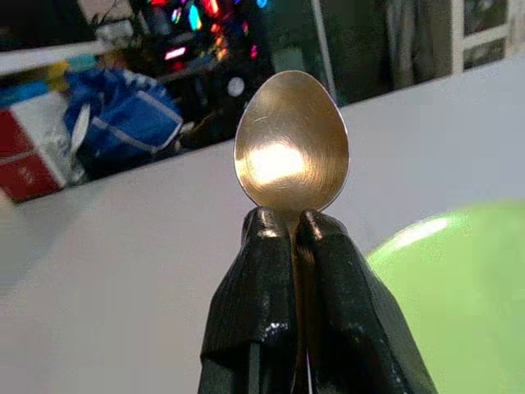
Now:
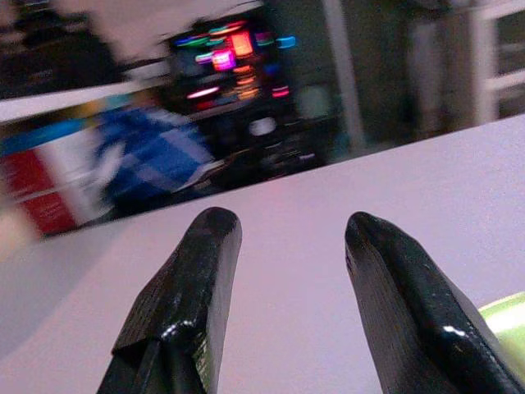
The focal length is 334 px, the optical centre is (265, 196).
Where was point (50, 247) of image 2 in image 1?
[27, 211]
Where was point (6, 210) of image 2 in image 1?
out of view
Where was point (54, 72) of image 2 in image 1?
[13, 29]
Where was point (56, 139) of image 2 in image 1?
[23, 102]
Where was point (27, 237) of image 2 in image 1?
[2, 203]
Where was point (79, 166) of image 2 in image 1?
[51, 129]
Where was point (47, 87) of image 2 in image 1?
[6, 45]
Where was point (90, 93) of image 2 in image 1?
[55, 52]
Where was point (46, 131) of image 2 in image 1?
[11, 93]
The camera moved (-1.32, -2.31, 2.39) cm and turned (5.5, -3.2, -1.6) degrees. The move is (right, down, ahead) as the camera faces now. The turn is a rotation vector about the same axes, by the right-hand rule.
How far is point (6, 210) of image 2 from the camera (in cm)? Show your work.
Match in image 1: out of view, so can't triangulate
Depth by eye ≈ 81.8 cm
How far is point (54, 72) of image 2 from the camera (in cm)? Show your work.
Match in image 1: (13, 29)
Lens distortion: small
Corrected for the turn = (13, 29) rotated by (-5.5, 3.2, 1.6) degrees = (55, 67)
Disparity in y = 67 - 72 = -5 px, too small to triangulate
Depth by eye ≈ 89.9 cm
